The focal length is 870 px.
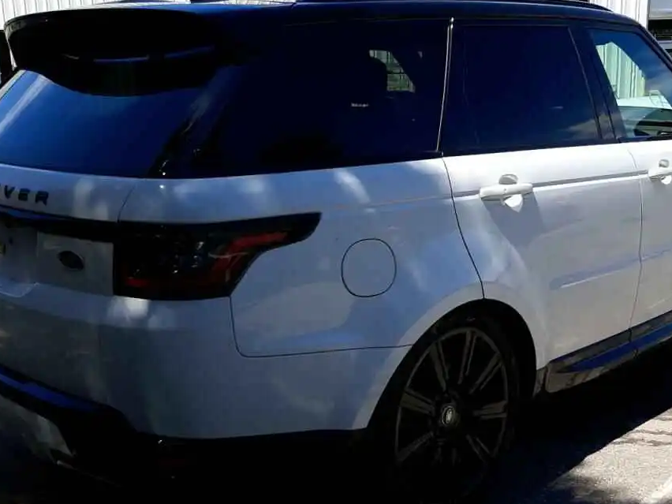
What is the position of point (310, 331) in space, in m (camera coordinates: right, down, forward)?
(-0.08, 0.23, 2.56)

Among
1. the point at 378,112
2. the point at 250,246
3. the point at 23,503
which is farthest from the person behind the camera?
the point at 23,503

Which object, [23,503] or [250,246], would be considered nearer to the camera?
[250,246]

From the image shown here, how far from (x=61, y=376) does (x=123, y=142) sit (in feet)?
2.39

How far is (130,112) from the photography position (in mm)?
2672

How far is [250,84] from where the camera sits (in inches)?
103

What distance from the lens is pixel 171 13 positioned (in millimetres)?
2692

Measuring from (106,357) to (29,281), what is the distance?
431 millimetres

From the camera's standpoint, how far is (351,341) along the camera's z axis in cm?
262

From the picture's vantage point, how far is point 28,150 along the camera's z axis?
2.88 metres

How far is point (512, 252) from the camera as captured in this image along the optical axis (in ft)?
10.2

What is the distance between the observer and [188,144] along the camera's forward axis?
2490mm

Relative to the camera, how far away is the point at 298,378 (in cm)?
256

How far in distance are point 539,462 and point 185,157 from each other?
85.0 inches

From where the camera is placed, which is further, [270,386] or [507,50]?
[507,50]

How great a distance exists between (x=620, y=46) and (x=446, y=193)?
1.72m

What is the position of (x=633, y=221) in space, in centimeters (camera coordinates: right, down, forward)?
(128, -13, 371)

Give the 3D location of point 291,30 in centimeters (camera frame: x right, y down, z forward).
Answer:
(-14, -69, 273)

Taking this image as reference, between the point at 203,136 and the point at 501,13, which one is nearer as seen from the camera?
the point at 203,136

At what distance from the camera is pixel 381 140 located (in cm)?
287

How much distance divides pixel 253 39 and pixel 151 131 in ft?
1.38

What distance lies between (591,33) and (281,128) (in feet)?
6.11

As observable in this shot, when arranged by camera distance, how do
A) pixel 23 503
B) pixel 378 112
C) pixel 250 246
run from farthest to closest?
1. pixel 23 503
2. pixel 378 112
3. pixel 250 246
